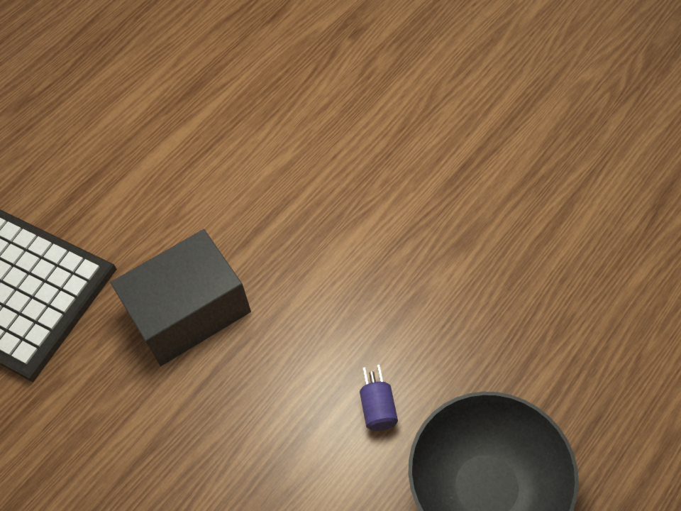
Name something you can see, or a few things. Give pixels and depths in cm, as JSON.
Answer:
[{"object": "box", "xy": [182, 297], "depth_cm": 73.7}]

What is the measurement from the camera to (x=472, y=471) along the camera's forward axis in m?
0.70

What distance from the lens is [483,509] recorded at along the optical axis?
68.7 centimetres

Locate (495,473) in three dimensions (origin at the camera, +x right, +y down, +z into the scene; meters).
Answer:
(0.128, 0.180, 0.702)

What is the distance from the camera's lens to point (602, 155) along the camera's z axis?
86.0 centimetres

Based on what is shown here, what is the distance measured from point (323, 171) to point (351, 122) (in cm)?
6.9

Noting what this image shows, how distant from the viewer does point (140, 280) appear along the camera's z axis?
0.75 m

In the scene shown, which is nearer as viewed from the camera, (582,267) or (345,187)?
(582,267)

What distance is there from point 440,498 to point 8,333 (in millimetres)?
412

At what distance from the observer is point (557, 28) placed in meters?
0.95

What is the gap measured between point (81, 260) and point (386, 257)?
292 mm

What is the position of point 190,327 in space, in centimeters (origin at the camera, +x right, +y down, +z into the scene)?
(-13.2, 6.3, 74.5)

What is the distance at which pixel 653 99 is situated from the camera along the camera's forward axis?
2.928 feet

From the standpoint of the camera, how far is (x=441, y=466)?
0.70 metres

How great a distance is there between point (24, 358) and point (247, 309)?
0.20 meters

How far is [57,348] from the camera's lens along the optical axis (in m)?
0.78

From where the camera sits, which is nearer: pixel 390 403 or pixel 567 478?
pixel 567 478

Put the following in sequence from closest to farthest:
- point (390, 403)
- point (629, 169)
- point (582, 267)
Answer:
point (390, 403), point (582, 267), point (629, 169)
